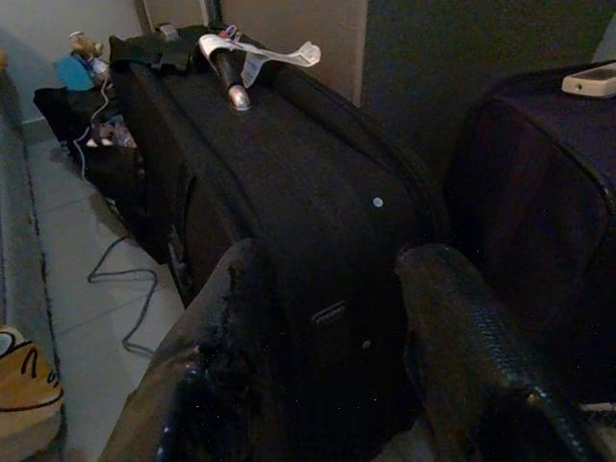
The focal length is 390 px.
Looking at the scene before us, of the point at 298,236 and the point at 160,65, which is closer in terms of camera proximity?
the point at 298,236

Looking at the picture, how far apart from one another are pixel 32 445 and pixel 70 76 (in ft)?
3.456

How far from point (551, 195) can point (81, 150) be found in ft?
3.650

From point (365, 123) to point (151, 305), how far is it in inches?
30.42

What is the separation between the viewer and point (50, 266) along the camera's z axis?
3.472 feet

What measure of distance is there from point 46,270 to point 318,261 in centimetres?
103.2

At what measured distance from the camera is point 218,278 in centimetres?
7.5

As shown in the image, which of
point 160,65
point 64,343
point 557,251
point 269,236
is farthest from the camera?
point 64,343

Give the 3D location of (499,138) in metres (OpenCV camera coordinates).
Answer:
(0.188, -0.088, 0.386)

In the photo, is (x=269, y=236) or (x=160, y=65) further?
(x=160, y=65)

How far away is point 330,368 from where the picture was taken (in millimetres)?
358

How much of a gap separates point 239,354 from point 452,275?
43 mm

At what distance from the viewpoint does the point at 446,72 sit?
0.552m

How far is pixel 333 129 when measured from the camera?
398mm

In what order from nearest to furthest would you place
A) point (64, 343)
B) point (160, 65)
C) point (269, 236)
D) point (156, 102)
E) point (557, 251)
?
point (269, 236), point (557, 251), point (156, 102), point (160, 65), point (64, 343)

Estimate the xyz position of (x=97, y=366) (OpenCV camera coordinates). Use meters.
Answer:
(-0.457, 0.302, 0.849)

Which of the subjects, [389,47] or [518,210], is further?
[389,47]

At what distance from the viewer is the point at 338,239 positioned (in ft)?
1.008

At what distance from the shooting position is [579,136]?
327 millimetres

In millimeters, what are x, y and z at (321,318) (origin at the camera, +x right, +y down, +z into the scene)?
(11, 73, 315)

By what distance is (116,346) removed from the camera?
0.880 metres

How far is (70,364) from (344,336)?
0.780 m

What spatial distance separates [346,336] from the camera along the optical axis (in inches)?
13.47
